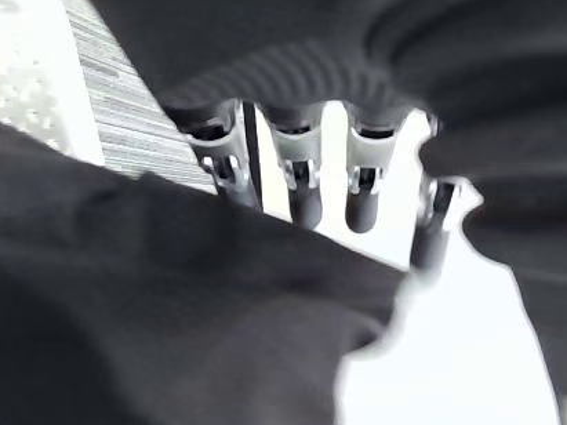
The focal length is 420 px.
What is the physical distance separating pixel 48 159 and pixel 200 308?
3.25 inches

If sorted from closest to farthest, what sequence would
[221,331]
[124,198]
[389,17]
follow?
1. [389,17]
2. [221,331]
3. [124,198]

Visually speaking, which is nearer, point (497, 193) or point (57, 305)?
point (497, 193)

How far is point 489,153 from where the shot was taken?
0.065 m

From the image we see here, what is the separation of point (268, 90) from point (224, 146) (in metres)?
0.036

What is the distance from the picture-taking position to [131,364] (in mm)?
91

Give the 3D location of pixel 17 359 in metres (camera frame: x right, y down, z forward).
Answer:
(-0.056, 0.031, 0.092)

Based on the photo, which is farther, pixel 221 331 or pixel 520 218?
pixel 221 331

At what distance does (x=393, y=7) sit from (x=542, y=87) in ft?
0.080

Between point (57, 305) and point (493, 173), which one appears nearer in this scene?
point (493, 173)

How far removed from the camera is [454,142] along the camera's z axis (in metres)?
0.071

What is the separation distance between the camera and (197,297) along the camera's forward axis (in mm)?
106

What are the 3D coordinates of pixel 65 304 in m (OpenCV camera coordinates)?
(-0.051, 0.022, 0.104)

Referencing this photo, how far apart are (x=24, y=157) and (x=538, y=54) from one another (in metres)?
0.150

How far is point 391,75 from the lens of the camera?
0.242ft

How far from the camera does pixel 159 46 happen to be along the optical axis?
86 millimetres

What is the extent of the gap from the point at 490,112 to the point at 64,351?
0.098 meters

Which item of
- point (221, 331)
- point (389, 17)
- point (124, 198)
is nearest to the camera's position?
point (389, 17)

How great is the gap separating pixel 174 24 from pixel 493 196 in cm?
6.4

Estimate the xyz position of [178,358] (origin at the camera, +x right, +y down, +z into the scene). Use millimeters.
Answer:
(-23, 32, 92)

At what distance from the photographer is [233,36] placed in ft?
0.257

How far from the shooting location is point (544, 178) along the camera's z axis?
0.062m

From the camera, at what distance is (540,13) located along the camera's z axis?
0.053 m
